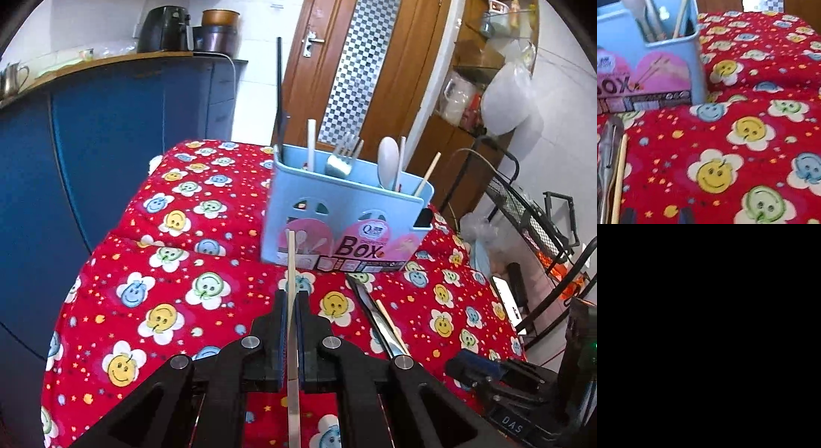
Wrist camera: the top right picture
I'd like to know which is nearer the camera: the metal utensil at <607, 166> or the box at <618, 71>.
Of the box at <618, 71> and the metal utensil at <607, 166>, the one nearer the lens is the metal utensil.
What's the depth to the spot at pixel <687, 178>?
The spot at pixel <687, 178> appears at a camera distance of 16.1 cm.
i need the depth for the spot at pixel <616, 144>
The spot at pixel <616, 144> appears at a camera distance of 19.0 cm.
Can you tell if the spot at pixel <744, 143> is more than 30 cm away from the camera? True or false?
False.
